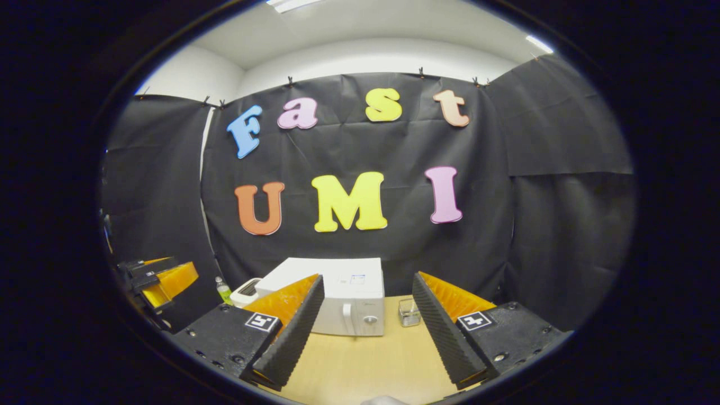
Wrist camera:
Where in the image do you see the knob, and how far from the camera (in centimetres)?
(369, 319), 43.1 cm

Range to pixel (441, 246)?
81.2 cm

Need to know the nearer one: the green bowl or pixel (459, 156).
green bowl not visible

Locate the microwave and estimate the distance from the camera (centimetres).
(337, 297), 42.8 cm

